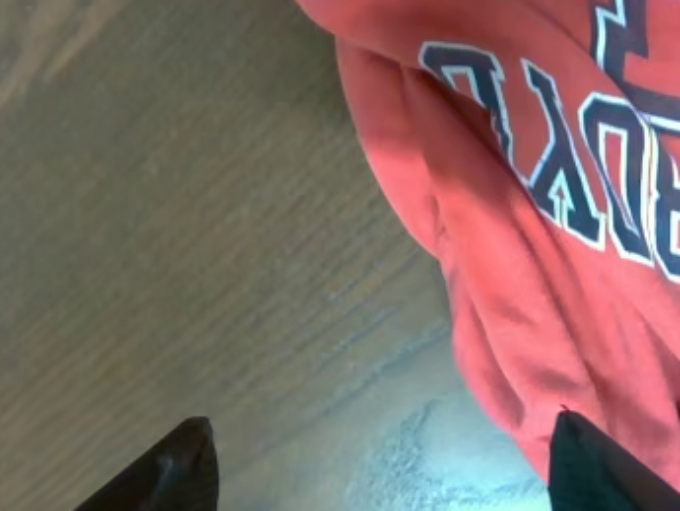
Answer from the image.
Query: The gripper needs to line up with the red cloth at (663, 24); what side-to-side move does that take? Report lengths in cm.
Result: 7.6cm to the right
Query: The red cloth at (663, 24) — how far ahead of the fingertips along the approach axis? Report lengths in cm.
Result: Around 10.7cm
